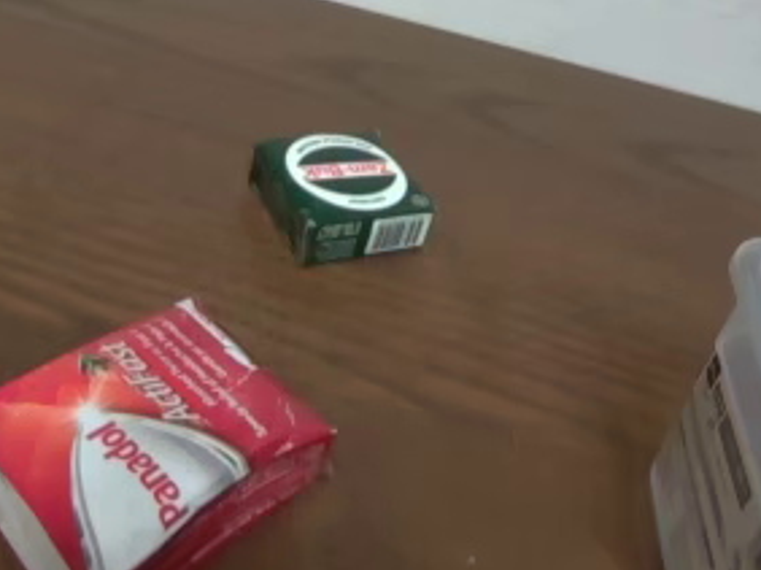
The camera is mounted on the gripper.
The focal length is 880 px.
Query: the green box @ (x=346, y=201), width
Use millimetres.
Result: 67 mm
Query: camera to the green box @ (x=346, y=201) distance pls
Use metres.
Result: 0.375 m
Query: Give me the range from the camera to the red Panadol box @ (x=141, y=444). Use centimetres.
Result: 24.1 cm
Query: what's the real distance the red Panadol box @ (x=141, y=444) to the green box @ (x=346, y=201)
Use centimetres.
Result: 15.8 cm
